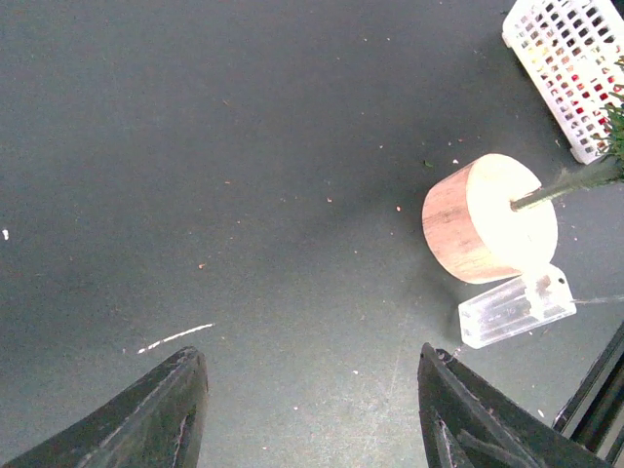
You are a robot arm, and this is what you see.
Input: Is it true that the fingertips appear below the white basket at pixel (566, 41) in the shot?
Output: yes
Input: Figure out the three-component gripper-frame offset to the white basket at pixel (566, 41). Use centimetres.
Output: 24.8cm right, 8.4cm up, 35.6cm forward
